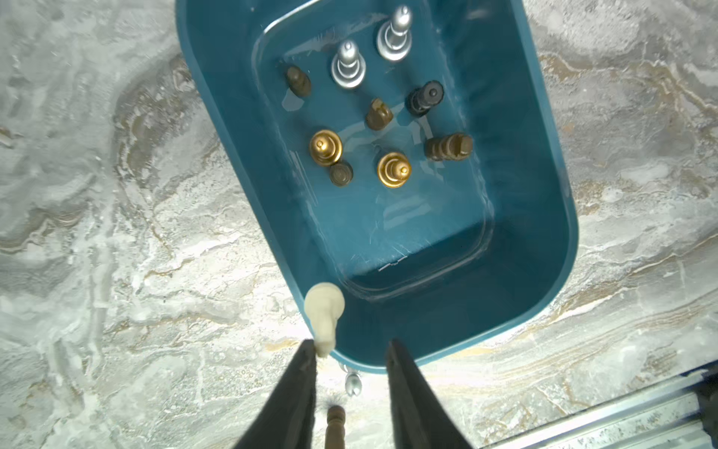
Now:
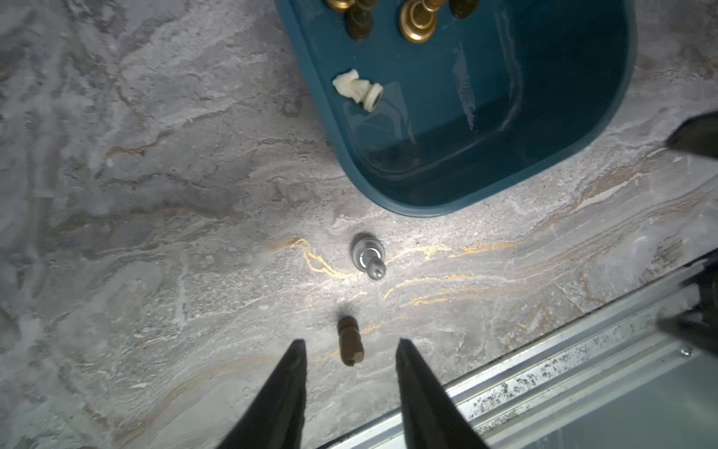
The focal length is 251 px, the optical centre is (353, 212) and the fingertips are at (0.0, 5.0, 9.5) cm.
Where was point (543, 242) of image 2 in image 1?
[522, 349]
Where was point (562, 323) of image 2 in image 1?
[544, 422]
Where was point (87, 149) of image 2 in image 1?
[131, 273]
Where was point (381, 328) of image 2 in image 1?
[366, 417]
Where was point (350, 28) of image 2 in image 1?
[334, 179]
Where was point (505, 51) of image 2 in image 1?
[479, 185]
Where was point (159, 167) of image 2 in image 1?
[183, 285]
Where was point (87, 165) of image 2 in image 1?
[130, 284]
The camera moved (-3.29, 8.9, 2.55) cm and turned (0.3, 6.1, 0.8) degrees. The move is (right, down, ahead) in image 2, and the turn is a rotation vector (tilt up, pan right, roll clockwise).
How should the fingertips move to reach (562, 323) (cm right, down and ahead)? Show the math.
Same point in image 1: (544, 422)
Lens distortion: small, but non-square pixels can throw off triangulation
Depth by eye ~ 22.5 cm
Right of the camera ~ 18.8 cm
Down from the camera ~ 9.4 cm
Offset = (right, down, depth) - fingertips = (18.8, 9.4, 22.5) - (0.0, 5.0, 9.5) = (18.8, 4.4, 13.0) cm
Between the fingers? no
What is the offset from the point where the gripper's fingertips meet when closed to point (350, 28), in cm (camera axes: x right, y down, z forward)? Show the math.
Same point in image 1: (334, 179)
Lens distortion: small
Corrected for the turn = (334, 179) rotated by (-0.3, -6.1, -0.8) degrees = (306, 180)
Parallax in y = 180 - 28 = 152 px
Pixels from centre = 180 - 212 = -32 px
Depth = (focal length * move down - pixels from centre * move ahead) / parallax = (251 * 8.9 - (-32) * 2.55) / 152 = (2233.9 - (-81.6)) / 152 = 2315.5 / 152 = 15.2 cm
Right of the camera ~ -0.2 cm
Down from the camera ~ -10.4 cm
Offset = (right, down, depth) - fingertips = (-0.2, -10.4, 15.2) - (0.0, 5.0, 9.5) = (-0.2, -15.4, 5.7) cm
Between the fingers? no
